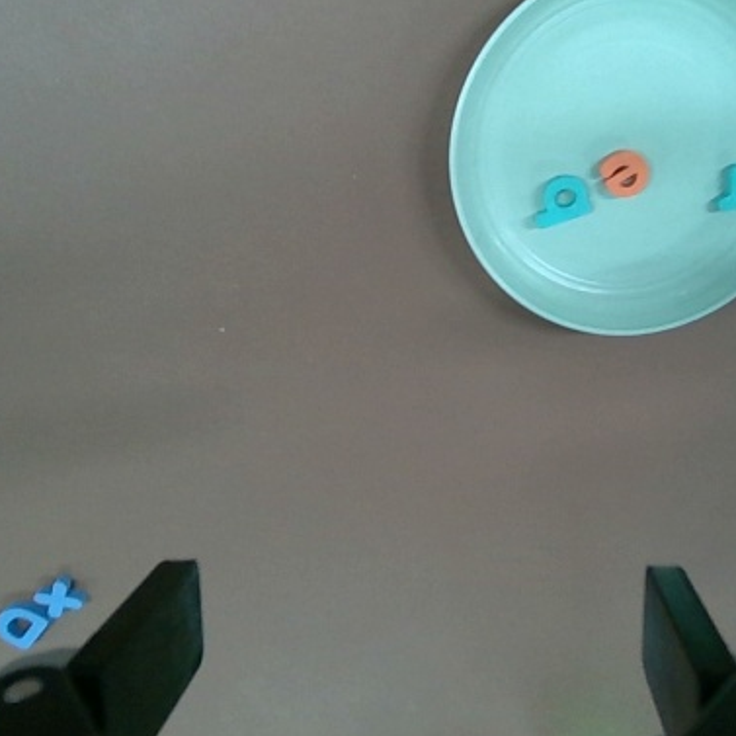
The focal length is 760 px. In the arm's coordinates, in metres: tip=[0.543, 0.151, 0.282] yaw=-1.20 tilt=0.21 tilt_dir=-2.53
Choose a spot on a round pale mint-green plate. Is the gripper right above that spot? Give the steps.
Round pale mint-green plate: pixel (654, 55)
Going straight down, the gripper lands at: (429, 255)
Error right in the image ~ 0.120 m
Error up in the image ~ 0.108 m
Image right, in the arm's axes = (cos(yaw), sin(yaw)) = (cos(-1.20), sin(-1.20)) = (0.362, -0.932)
Image up, in the arm's axes = (-sin(yaw), cos(yaw)) = (0.932, 0.362)
Move = error right * image right + error up * image up = 0.120 * (0.362, -0.932) + 0.108 * (0.932, 0.362) = (0.144, -0.073) m
Goal = tip + move = (0.543, 0.151) + (0.144, -0.073) = (0.687, 0.078) m
Length of the move = sqrt(0.144**2 + (-0.073)**2) = 0.161 m
Lined up (within 0.02 m)? 0.161 >= 0.02, so no
